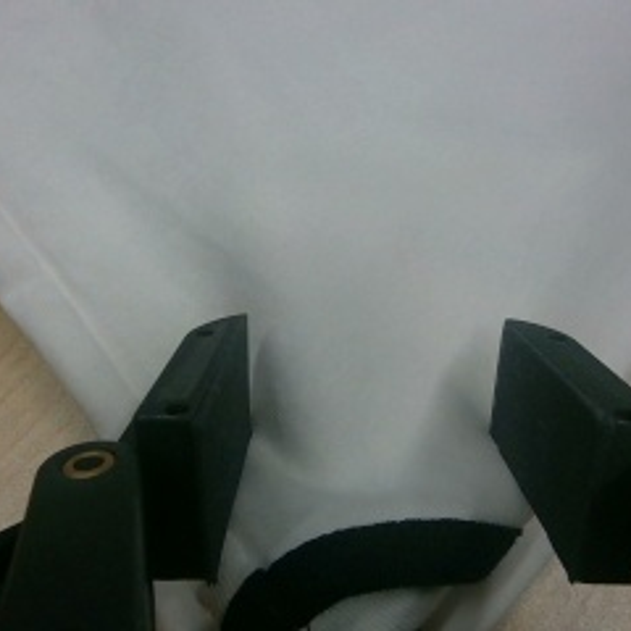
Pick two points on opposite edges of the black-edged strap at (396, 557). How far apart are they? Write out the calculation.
Actual span: about 4.2 cm
Edge pixels: (228, 603), (508, 528)
Span in the image = sqrt((508 - 228)^2 + (603 - 528)^2) = 290 px
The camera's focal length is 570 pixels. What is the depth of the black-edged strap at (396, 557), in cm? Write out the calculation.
Depth = focal length * actual span / span in the image = 570 * 4.2 / 290 = 8.3 cm
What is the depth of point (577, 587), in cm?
8.7
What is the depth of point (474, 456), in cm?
9.2
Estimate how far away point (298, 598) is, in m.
0.08
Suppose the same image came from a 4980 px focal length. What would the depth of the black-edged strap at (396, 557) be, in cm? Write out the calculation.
Depth = focal length * actual span / span in the image = 4980 * 4.2 / 290 = 72.1 cm
